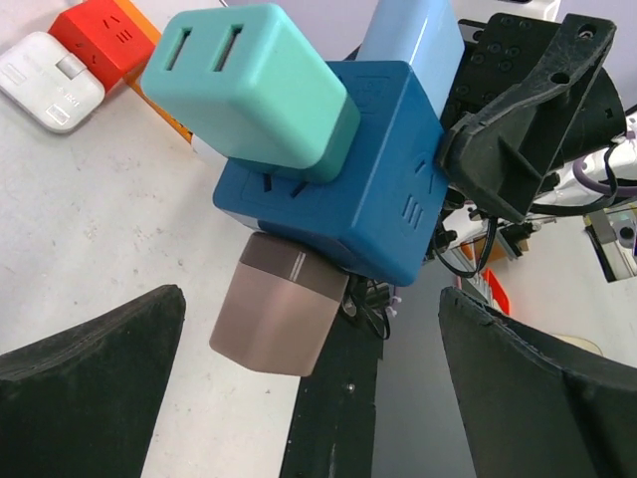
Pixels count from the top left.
1. To touch the blue cube socket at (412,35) and then the teal charger, should the gripper travel to the left or right?
Left
2. Suppose a calibration error shifted a marker from the teal charger to the blue cube socket. In which direction is the shift, left or right?
Right
3. Would a depth camera at this viewpoint give the teal charger a greater depth reading than the blue cube socket?
No
4. Using a depth slice that isolates whichever of the teal charger and the blue cube socket is nearer, would the slice exclude the blue cube socket?
Yes
